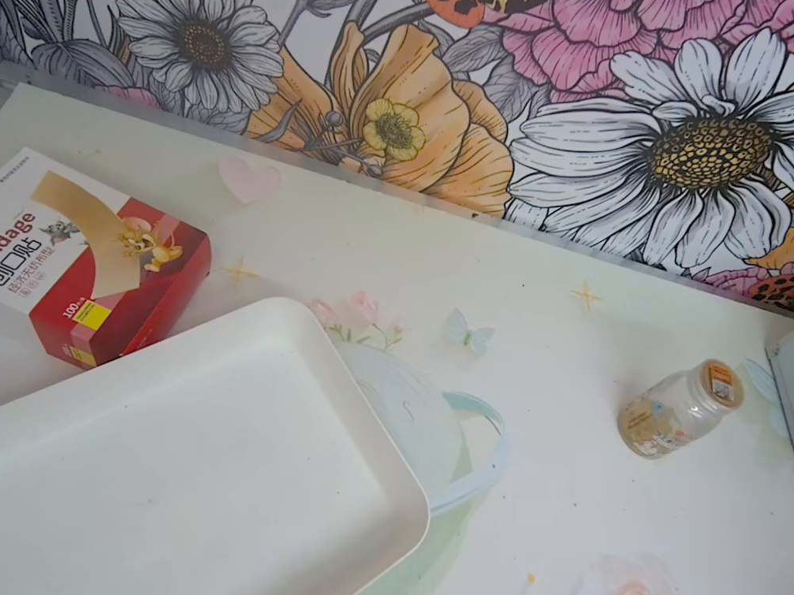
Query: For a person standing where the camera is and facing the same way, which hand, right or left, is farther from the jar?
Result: Left
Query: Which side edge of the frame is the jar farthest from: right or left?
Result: Left
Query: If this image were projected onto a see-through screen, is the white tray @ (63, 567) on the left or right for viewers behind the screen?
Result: Right
